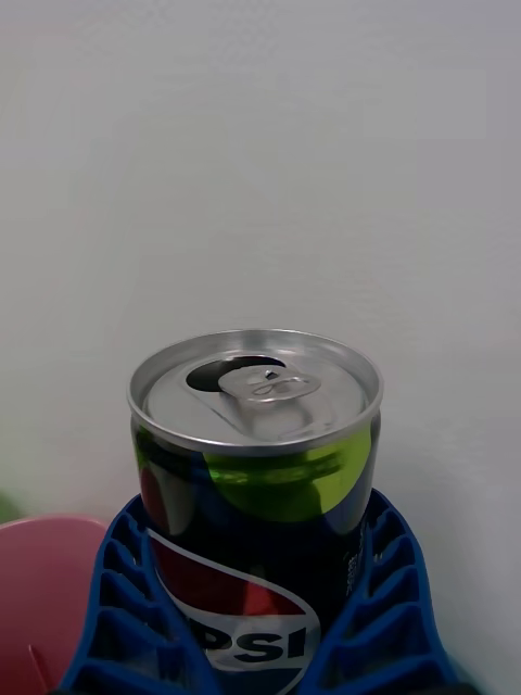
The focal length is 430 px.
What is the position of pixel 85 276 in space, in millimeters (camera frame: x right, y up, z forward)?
(-91, 40, 227)

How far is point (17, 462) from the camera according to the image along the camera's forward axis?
324 mm

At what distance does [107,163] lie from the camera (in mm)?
196

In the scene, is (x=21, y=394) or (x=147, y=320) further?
(x=21, y=394)

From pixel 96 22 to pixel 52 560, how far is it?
1.037 ft

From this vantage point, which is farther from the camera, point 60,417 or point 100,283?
point 60,417

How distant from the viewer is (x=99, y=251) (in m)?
0.216

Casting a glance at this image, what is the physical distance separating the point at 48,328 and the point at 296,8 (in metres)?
0.204

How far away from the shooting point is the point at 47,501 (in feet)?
1.071

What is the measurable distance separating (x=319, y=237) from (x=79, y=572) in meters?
0.282

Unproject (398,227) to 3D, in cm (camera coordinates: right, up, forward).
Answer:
(5.3, 4.6, 15.8)

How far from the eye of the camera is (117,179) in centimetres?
19.7

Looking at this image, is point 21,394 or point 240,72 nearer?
point 240,72

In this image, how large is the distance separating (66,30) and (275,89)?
0.102 m

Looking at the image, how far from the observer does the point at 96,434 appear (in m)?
0.270

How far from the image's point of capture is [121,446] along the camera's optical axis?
0.864ft

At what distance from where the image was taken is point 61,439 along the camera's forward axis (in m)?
0.288

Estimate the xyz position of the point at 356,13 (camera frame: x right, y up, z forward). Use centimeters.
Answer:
(3.3, 11.2, 14.0)

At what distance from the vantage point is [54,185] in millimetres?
214

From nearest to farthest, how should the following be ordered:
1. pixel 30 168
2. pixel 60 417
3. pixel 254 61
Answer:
1. pixel 254 61
2. pixel 30 168
3. pixel 60 417

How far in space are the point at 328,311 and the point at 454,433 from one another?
0.074m

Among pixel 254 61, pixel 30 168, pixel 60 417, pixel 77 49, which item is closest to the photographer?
pixel 254 61

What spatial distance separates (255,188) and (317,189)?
2.6 cm
